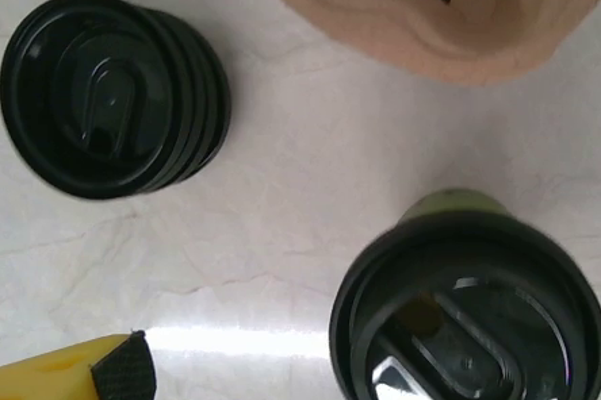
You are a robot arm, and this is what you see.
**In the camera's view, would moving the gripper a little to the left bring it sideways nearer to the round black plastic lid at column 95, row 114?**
yes

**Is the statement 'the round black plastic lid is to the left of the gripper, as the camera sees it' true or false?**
true

